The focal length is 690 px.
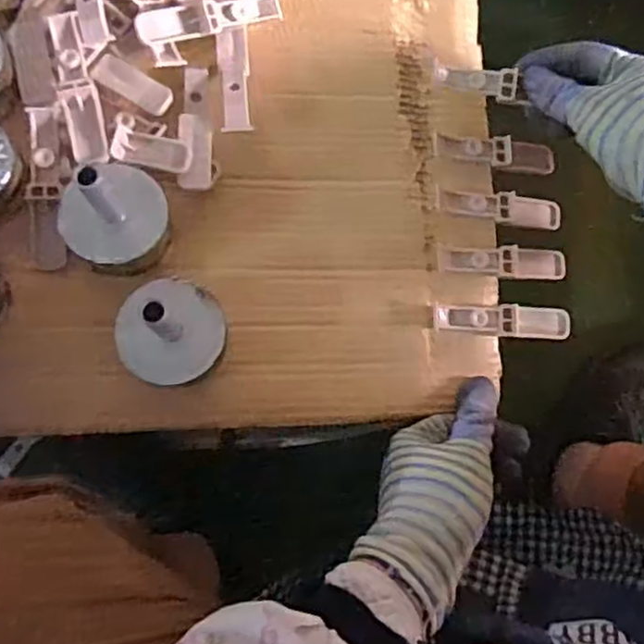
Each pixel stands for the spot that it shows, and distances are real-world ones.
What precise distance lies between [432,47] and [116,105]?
224 mm

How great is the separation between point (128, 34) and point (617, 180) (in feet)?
1.09

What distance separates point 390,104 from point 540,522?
316 millimetres

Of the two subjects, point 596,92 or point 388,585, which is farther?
point 596,92

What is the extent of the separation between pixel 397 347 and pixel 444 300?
0.04m

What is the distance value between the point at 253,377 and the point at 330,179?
0.472 feet

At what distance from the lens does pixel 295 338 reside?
46.2 cm

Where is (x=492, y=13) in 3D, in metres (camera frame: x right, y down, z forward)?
(0.221, -0.400, 0.842)

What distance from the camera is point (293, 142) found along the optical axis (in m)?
0.47

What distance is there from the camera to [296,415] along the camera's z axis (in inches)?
18.24

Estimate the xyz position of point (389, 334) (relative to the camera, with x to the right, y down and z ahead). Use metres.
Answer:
(0.046, 0.007, 0.460)

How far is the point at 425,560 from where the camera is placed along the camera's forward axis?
1.229 feet

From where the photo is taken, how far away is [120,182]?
1.369 ft

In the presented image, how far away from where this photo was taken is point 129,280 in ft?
1.46

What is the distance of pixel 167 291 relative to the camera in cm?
41.0

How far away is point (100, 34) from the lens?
1.481 feet

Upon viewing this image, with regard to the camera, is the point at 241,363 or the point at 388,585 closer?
the point at 388,585

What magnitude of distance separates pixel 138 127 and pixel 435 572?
33.0cm

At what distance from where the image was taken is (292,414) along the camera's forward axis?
0.46m

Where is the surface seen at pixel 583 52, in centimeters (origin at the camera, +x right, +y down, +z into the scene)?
(17.3, -17.9, 42.8)
